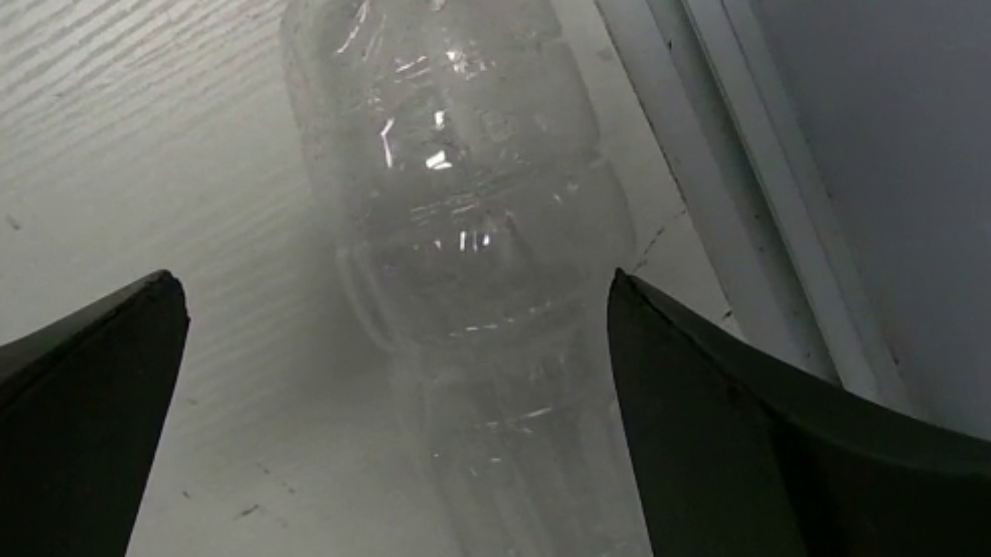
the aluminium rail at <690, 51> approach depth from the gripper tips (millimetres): 84
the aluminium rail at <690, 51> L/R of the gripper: right
